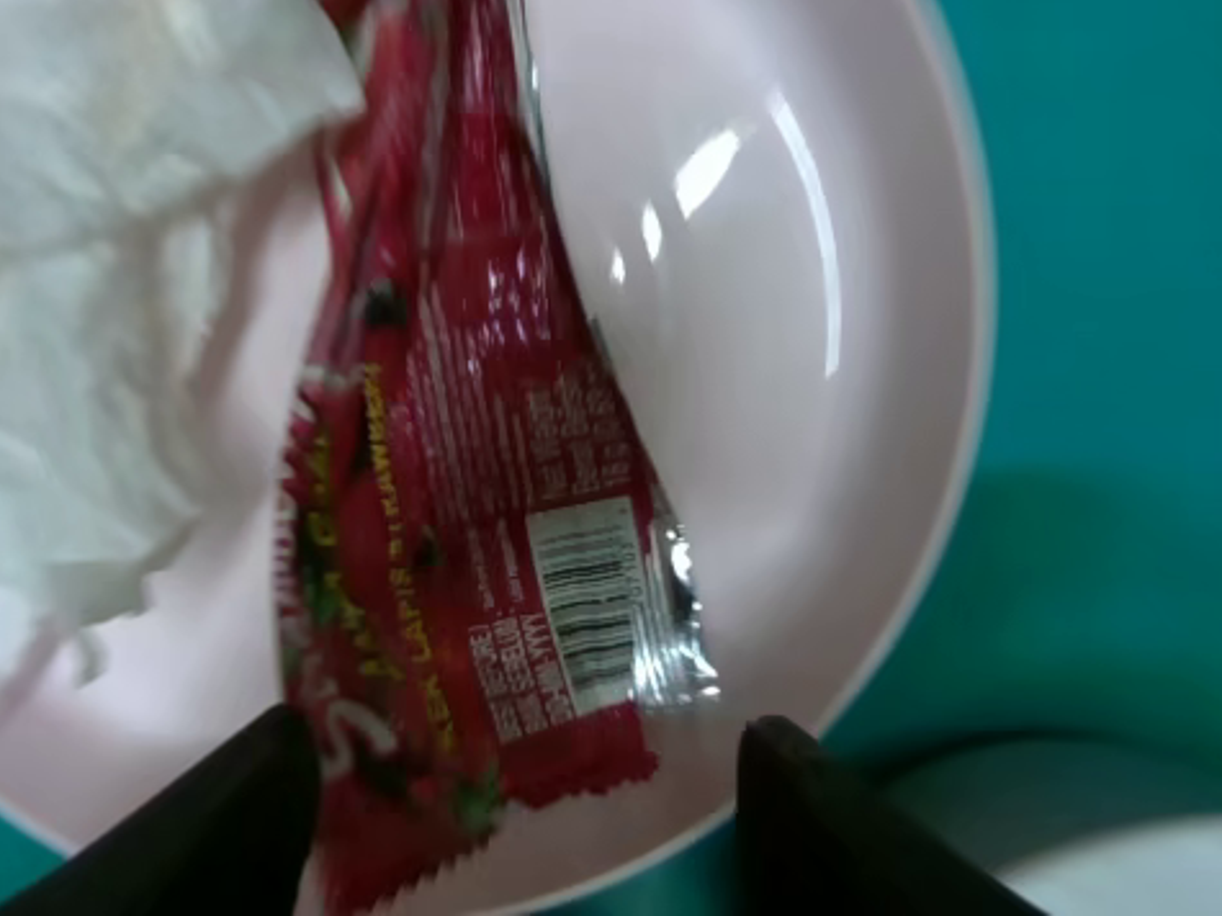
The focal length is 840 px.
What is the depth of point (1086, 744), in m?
0.143
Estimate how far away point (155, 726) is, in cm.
15.0
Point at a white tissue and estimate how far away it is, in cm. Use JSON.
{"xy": [99, 109], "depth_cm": 11.2}
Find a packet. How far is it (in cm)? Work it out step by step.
Pixel: (487, 590)
Edges: (283, 468), (621, 403)
Size in pixels = sqrt((621 - 283)^2 + (468 - 403)^2) = 344 px
Physical size ≈ 5.3 cm
Depth = focal length * physical size / size in pixels = 840 * 5.3 / 344 = 12.9 cm
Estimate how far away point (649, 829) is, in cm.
13.0
